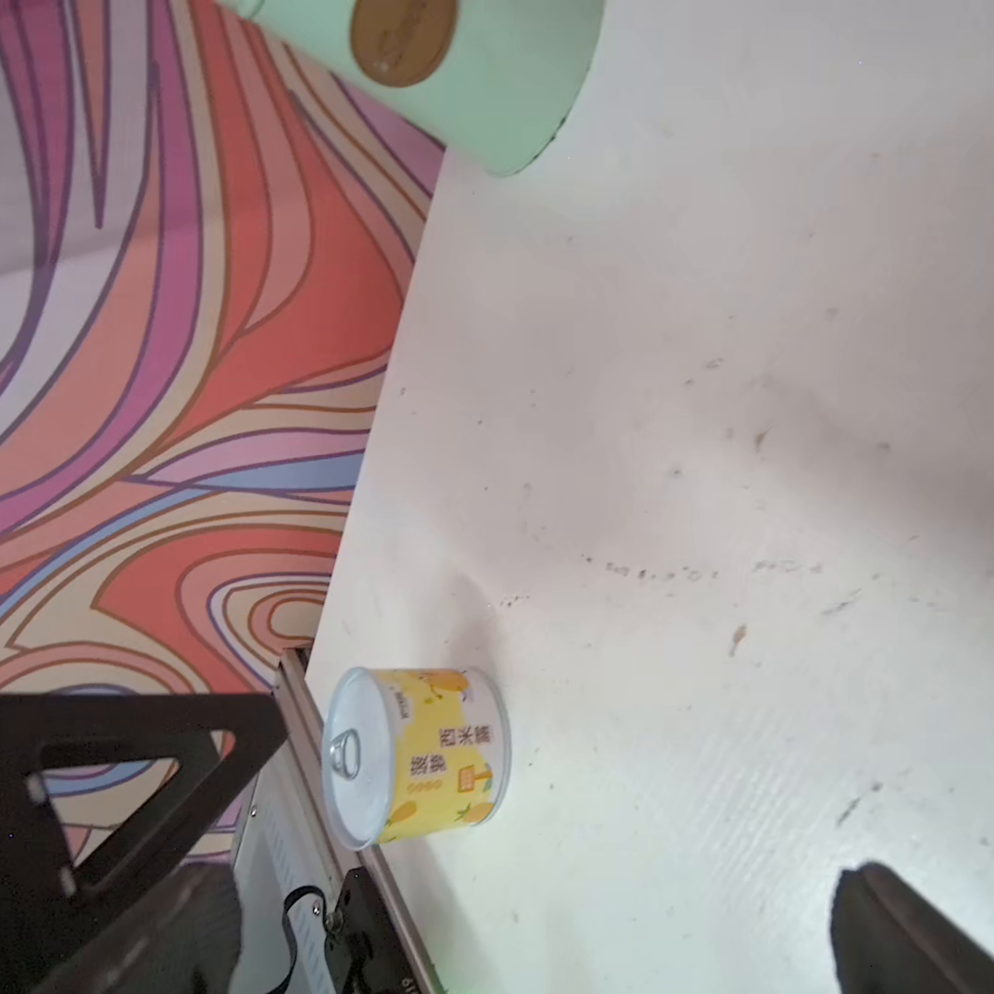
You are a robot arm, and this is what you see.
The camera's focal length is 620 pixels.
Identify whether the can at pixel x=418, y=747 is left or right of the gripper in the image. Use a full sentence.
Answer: Measured against the claw, the can at pixel x=418, y=747 lies left.
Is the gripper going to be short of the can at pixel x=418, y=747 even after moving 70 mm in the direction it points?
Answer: Yes.
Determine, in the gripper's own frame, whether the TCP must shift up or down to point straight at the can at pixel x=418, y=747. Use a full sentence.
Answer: To aim directly at the can at pixel x=418, y=747, the end effector must shift, in its own frame, down.
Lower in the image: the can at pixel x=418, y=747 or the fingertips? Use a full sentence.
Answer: In the image, the fingertips appear lower than the can at pixel x=418, y=747.
